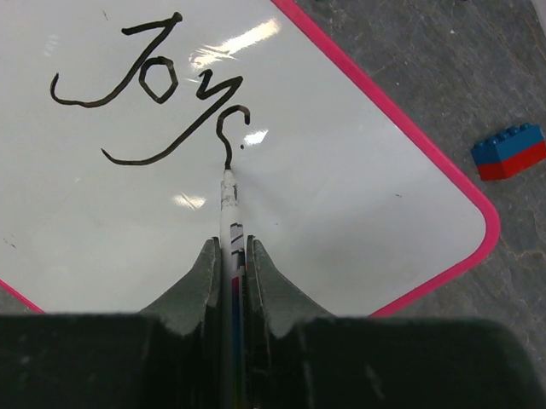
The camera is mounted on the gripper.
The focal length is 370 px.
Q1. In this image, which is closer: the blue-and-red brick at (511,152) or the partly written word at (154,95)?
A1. The partly written word

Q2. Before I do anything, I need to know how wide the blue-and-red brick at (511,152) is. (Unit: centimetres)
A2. ~4.9 cm

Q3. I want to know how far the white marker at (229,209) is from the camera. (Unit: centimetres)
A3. ~15.9 cm

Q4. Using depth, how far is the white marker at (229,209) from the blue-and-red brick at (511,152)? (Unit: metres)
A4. ~0.376 m

